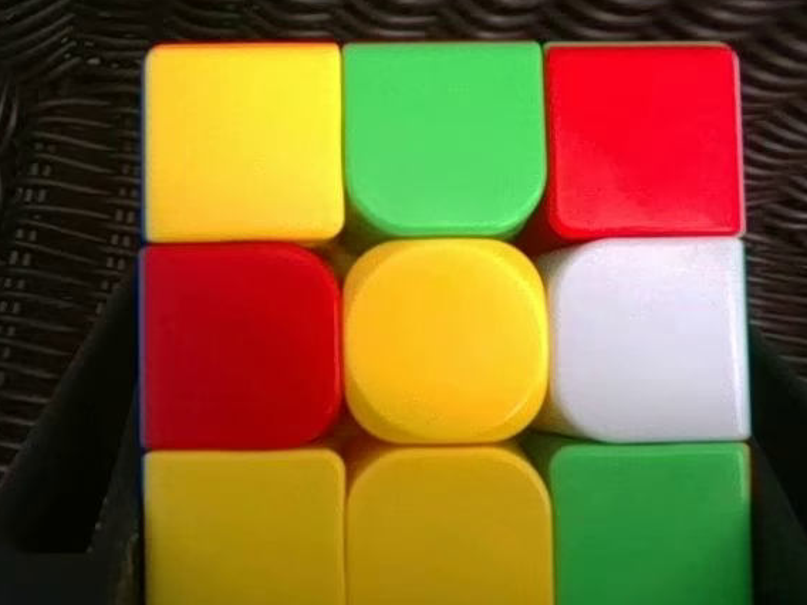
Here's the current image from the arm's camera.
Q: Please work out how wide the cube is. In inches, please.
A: 0.7 in
